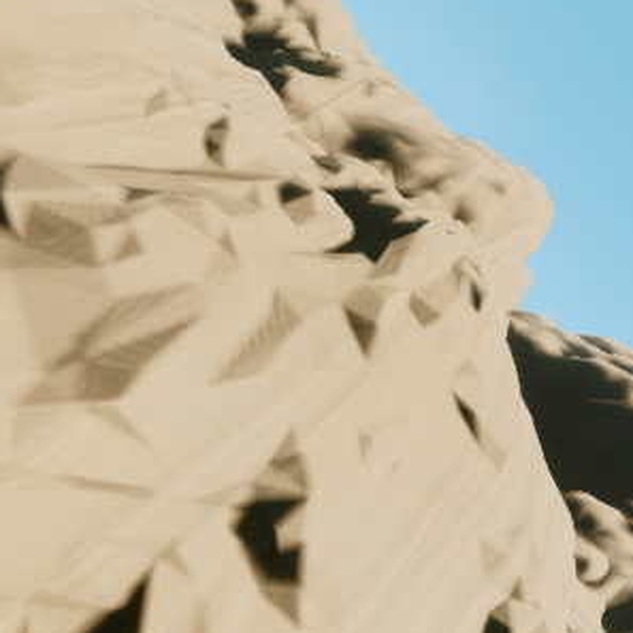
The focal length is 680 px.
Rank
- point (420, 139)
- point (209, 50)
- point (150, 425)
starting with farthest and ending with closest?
point (420, 139), point (209, 50), point (150, 425)

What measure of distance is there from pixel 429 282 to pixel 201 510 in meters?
6.82

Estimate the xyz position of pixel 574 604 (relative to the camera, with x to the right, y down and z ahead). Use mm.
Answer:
(8093, 9014, 19917)

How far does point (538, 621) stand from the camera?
12.7 m

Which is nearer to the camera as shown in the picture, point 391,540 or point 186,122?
point 391,540

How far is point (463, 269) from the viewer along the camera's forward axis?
15.1 meters

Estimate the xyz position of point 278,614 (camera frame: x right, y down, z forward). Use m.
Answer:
(-0.54, 4.32, 9.53)

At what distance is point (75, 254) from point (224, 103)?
26.4 ft

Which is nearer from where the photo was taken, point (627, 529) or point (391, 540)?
point (391, 540)

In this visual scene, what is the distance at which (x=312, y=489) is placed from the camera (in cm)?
971

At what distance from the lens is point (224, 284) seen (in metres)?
10.1

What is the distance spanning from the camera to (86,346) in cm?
820

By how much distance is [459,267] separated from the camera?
15.1m

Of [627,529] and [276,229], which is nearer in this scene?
[276,229]

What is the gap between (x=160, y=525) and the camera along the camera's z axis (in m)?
8.78

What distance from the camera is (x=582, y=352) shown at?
32214 millimetres

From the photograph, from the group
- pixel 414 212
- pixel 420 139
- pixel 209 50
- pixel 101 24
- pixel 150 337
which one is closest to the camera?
pixel 150 337

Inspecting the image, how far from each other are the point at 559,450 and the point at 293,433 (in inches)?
834

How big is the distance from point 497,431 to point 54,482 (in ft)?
26.2

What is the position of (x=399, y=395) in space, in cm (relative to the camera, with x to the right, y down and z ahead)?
(138, 131, 1097)

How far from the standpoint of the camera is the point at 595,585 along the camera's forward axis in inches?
949

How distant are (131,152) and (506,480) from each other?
9013mm

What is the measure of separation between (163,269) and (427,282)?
5956 millimetres
